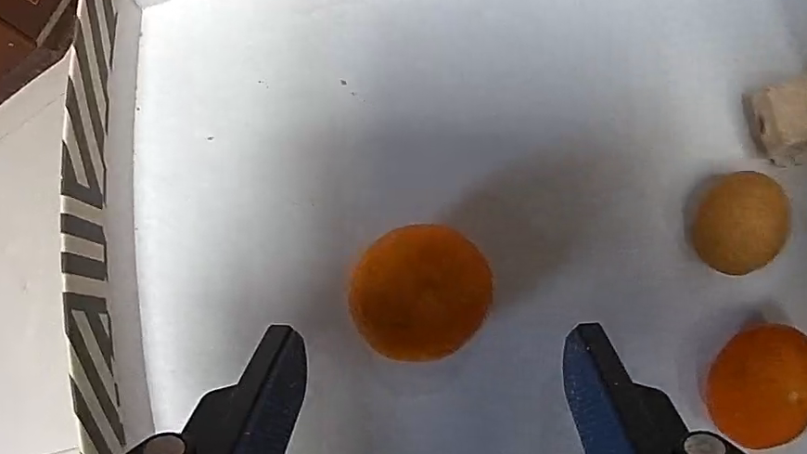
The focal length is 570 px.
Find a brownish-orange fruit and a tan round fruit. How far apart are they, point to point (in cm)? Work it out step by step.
Brownish-orange fruit: pixel (422, 285), depth ≈ 12.1 cm
Tan round fruit: pixel (741, 222), depth ≈ 12.5 cm
Offset across the image ≈ 7.8 cm
Depth offset = 12.5 − 12.1 = 0.4 cm
Total distance = √(offset across the image² + depth offset²) = √(7.8² + 0.4²) = 7.8 cm
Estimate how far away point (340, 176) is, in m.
0.158
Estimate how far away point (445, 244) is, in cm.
12.6
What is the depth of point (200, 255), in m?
0.155
